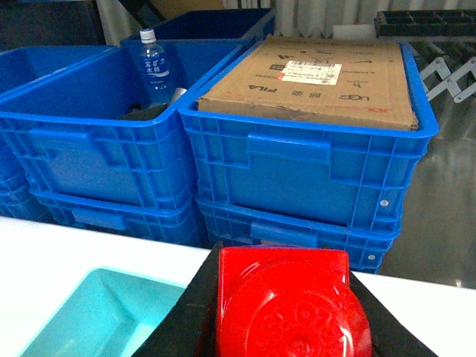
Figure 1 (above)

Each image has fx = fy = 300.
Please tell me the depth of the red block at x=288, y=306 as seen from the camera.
6.2cm
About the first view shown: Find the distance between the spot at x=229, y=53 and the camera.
71.8cm
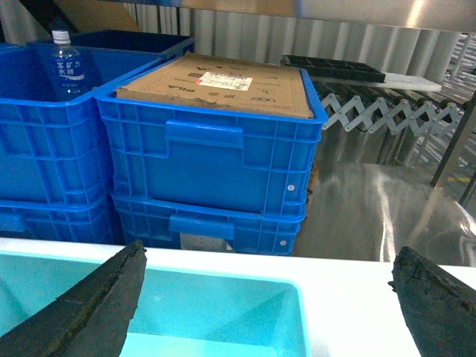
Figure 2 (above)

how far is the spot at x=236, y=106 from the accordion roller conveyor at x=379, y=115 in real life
108.2cm
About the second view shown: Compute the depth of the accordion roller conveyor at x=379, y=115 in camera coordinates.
129.8cm
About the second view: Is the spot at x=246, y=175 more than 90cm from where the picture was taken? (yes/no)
no
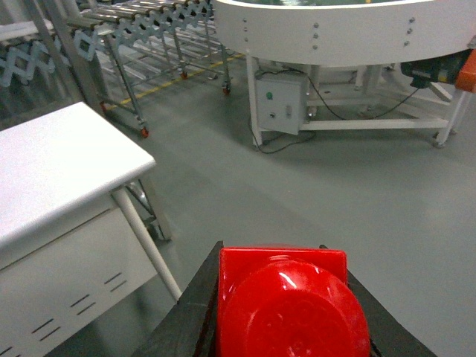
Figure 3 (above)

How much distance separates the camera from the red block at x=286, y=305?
6.1cm
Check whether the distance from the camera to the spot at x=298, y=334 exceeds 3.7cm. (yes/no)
yes
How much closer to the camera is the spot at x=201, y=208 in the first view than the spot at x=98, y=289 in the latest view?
31.2cm
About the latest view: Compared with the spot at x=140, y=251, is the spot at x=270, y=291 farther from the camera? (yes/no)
no
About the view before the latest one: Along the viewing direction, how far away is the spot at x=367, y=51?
182.6cm
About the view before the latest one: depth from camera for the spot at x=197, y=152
42.2cm
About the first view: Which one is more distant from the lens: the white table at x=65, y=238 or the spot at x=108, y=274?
the white table at x=65, y=238
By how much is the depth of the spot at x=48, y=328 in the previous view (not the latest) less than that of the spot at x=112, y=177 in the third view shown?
55.2cm
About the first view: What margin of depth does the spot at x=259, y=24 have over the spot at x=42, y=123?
41.3cm
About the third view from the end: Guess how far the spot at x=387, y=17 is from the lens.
132.6cm
